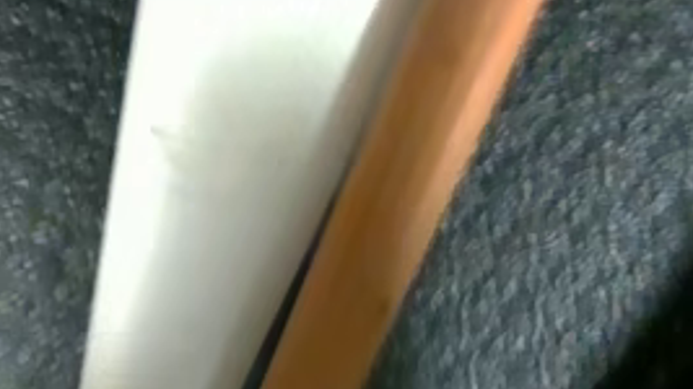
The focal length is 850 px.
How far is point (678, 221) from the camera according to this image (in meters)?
0.080

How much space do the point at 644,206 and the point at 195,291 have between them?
4.1 cm

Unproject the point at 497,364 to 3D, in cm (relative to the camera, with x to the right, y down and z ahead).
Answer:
(1.4, 1.7, 8.5)

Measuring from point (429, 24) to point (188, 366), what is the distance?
41 mm

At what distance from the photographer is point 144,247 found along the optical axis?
0.081 metres

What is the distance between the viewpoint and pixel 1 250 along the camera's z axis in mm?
81

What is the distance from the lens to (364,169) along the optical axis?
0.075 m

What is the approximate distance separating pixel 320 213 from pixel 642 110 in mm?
28

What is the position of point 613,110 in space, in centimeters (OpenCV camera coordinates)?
(2.2, -0.7, 7.6)

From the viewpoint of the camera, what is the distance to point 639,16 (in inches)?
2.89

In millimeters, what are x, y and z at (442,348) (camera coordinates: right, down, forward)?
(9, 15, 85)

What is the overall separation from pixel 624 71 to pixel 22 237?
0.056 meters

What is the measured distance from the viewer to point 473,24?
7.0 centimetres

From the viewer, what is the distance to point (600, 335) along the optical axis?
0.084 metres

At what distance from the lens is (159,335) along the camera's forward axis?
85 mm

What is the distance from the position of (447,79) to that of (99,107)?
31 mm

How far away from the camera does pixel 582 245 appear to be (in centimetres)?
8.1

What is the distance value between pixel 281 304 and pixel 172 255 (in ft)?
0.039
